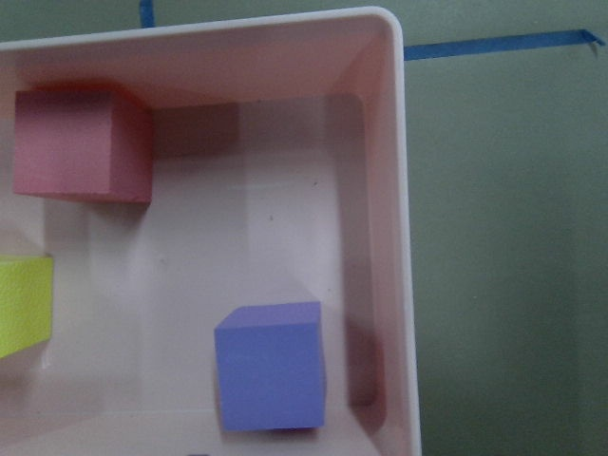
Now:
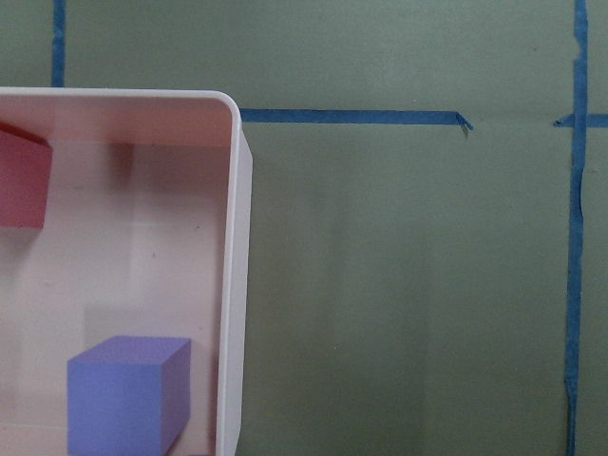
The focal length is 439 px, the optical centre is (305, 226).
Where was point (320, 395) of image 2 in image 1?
[465, 348]
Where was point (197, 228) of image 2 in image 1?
[315, 184]
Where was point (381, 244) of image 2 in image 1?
[515, 181]
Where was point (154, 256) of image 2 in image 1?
[272, 218]
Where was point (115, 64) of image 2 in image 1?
[208, 20]
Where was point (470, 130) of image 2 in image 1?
[601, 47]
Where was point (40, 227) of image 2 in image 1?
[149, 200]
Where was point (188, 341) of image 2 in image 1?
[319, 304]
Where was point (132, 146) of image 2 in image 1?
[237, 105]
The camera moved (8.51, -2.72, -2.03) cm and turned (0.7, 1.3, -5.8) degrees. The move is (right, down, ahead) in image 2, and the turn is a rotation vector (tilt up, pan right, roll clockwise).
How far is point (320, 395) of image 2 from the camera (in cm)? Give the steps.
Same point in image 1: (465, 348)
Lens distortion: small
With the camera's turn undone = (465, 348) rotated by (-0.7, -1.3, 5.8) degrees = (441, 368)
Parallax in x = 441 - 320 = 121 px
Pixels from centre = 441 - 305 = 136 px
Depth = (focal length * move right - pixels from centre * move ahead) / parallax = (439 * 8.51 - 136 * (-2.03)) / 121 = (3735.89 - (-276.08)) / 121 = 4011.97 / 121 = 33.2 cm
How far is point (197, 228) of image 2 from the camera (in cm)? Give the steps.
Same point in image 1: (315, 184)
Lens distortion: small
With the camera's turn undone = (315, 184) rotated by (-0.7, -1.3, 5.8) degrees = (309, 190)
Parallax in x = 309 - 197 = 112 px
Pixels from centre = 309 - 305 = 4 px
Depth = (focal length * move right - pixels from centre * move ahead) / parallax = (439 * 8.51 - 4 * (-2.03)) / 112 = (3735.89 - (-8.12)) / 112 = 3744.01 / 112 = 33.4 cm
